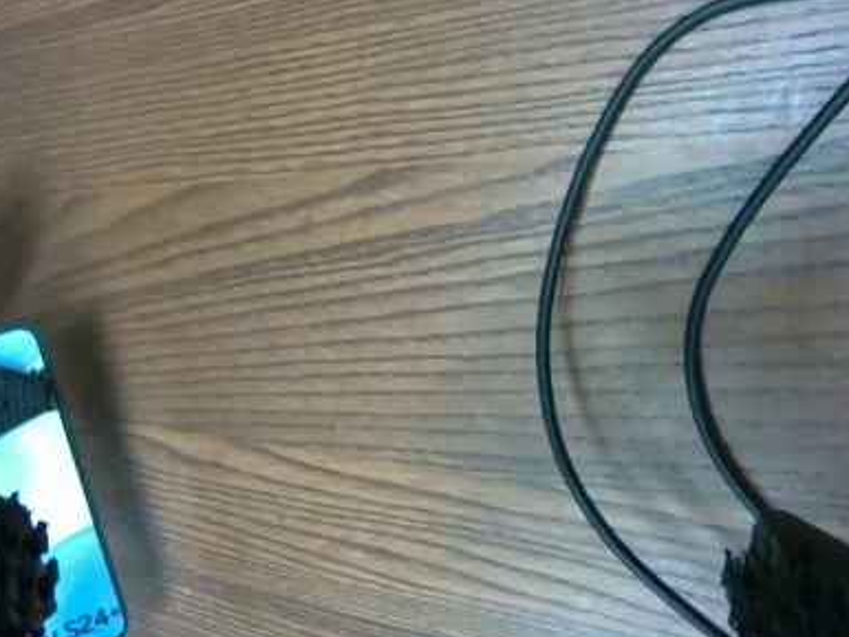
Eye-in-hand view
How far would the fingers have to move in a straight line to touch the phone? Tell me briefly.
Close to 28.6cm.

